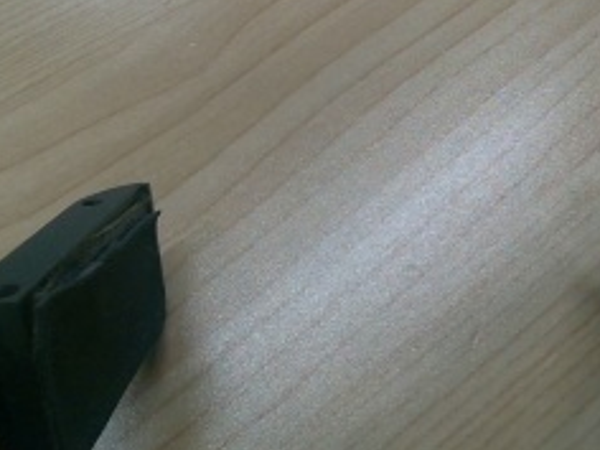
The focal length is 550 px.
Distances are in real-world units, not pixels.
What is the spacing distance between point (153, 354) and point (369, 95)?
69mm

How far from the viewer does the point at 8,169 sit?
0.118 meters

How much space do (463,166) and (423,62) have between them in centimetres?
2.8

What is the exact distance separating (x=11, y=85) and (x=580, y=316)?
0.420 ft

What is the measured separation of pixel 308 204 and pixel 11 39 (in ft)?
0.264

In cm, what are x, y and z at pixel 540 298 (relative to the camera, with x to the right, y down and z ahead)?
(4.5, 1.4, 10.0)

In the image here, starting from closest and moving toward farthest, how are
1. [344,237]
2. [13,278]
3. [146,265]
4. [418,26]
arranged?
[13,278]
[146,265]
[344,237]
[418,26]

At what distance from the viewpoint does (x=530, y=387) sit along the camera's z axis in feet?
0.308

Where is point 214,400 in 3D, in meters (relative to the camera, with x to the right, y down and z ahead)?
(-0.014, 0.030, 0.097)

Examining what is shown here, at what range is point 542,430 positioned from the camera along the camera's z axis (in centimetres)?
9.1

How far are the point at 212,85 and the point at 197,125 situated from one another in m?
0.011

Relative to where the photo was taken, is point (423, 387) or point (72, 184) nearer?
point (423, 387)

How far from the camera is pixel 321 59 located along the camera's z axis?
0.126m

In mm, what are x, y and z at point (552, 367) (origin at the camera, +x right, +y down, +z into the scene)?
(46, 26, 95)

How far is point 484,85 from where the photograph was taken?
12.0cm

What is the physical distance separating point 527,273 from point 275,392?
0.052m

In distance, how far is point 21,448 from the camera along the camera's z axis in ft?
0.224

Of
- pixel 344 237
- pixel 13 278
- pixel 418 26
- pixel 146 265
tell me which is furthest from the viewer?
pixel 418 26

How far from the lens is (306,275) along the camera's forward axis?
4.13 inches

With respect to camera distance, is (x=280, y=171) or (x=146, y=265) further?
(x=280, y=171)

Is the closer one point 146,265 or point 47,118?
point 146,265

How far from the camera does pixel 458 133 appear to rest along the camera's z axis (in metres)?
0.116

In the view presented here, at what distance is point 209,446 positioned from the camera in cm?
9.4
